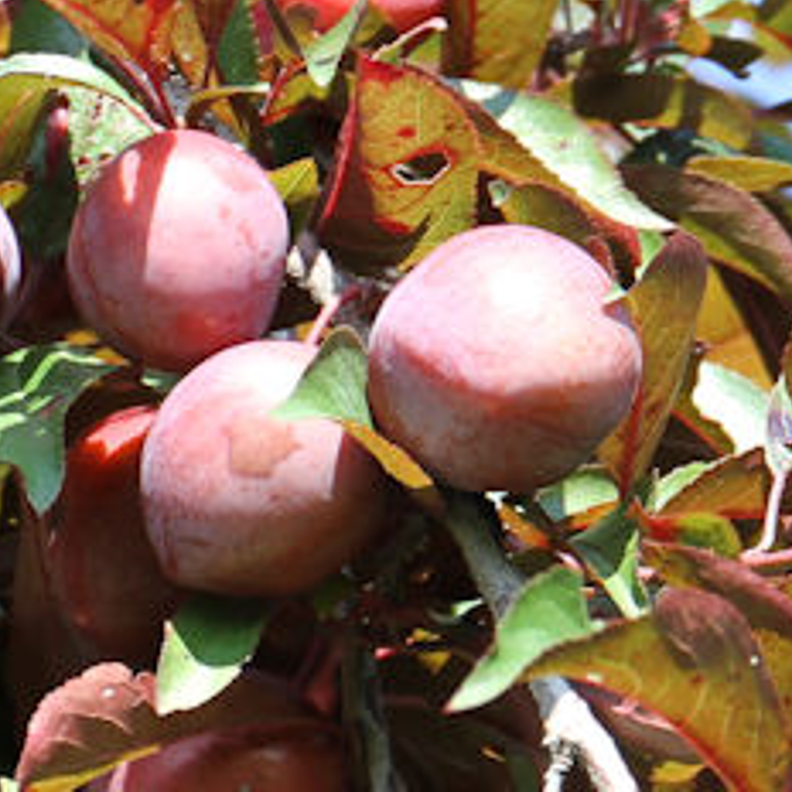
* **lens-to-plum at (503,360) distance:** 18 in
